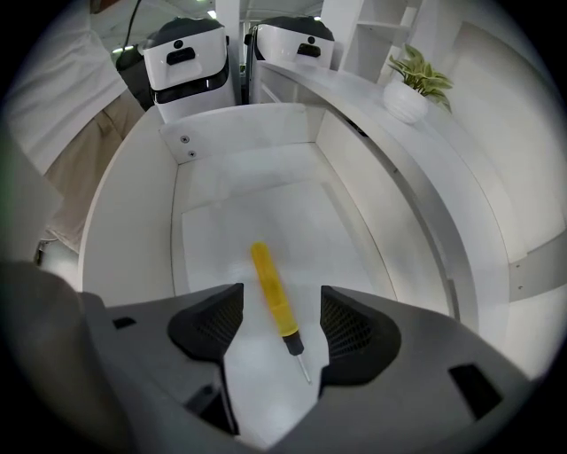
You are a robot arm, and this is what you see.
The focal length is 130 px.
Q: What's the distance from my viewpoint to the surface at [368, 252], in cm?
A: 17.1
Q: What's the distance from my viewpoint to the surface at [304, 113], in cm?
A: 19.7
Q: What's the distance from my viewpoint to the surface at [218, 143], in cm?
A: 20.1
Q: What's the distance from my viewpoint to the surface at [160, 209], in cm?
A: 14.2
